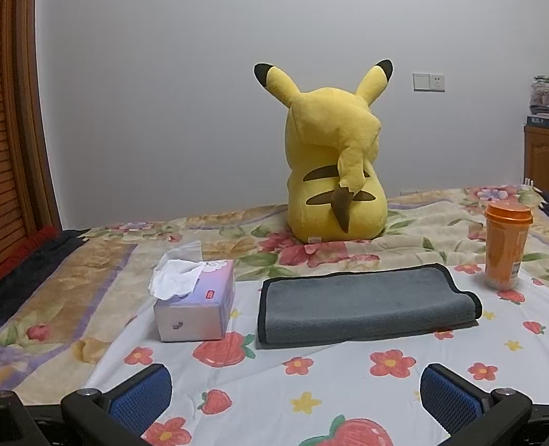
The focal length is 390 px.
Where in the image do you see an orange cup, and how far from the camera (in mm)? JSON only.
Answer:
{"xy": [506, 246], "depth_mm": 519}

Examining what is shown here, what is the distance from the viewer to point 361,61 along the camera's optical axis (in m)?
1.709

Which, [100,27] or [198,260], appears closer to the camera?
[198,260]

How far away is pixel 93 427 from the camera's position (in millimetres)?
72

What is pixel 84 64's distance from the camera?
65.39 inches

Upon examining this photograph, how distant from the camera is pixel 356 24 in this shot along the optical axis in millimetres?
1660

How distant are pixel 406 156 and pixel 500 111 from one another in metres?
0.614

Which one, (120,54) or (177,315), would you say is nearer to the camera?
(177,315)

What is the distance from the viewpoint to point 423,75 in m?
1.721

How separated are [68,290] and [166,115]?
1.272 meters

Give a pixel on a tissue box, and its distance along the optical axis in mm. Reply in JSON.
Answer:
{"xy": [196, 303], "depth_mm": 473}

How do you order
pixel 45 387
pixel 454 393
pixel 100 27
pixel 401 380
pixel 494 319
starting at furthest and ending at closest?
pixel 100 27, pixel 494 319, pixel 45 387, pixel 401 380, pixel 454 393

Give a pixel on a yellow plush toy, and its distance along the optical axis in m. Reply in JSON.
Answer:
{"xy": [334, 157], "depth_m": 0.832}

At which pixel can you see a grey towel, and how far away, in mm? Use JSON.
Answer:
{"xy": [363, 306], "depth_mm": 512}

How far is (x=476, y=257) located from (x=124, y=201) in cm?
165.0

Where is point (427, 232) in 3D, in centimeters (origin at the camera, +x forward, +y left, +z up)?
(87.0, -36.1, -1.7)

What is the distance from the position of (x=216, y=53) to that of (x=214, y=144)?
0.439 meters

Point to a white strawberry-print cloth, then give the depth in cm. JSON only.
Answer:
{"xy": [347, 402], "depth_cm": 34.8}

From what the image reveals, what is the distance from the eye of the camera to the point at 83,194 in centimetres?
184.2

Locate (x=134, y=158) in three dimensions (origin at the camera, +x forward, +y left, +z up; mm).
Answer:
(1804, 685, 327)

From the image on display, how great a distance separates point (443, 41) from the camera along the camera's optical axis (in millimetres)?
1669

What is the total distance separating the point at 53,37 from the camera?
160.9 centimetres
